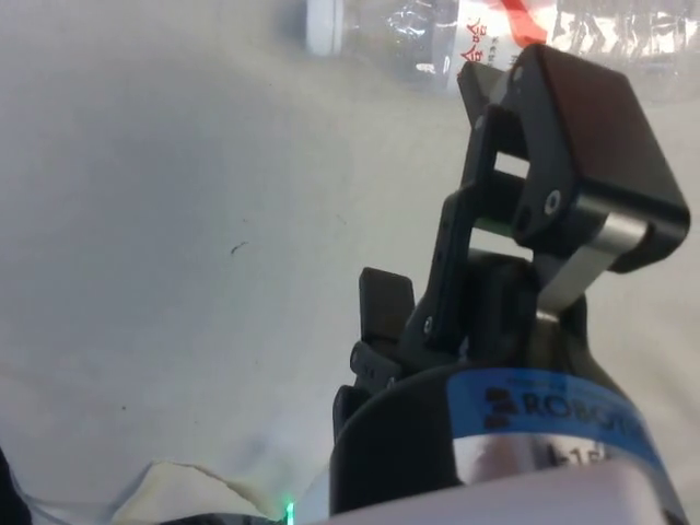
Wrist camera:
1. How far away does the bottle near (492, 38) sit from the point where this was shot?
(1) 0.328 metres
(2) 0.656 metres
(3) 0.082 metres
(4) 0.165 metres
1
2. How far from the camera would you say pixel (328, 337) is?
(1) 0.551 metres
(2) 0.276 metres
(3) 1.100 metres
1
3. how far away is pixel (20, 25) from the camera in this shot
(1) 0.753 metres
(2) 1.543 metres
(3) 0.180 metres
(4) 0.368 metres
4
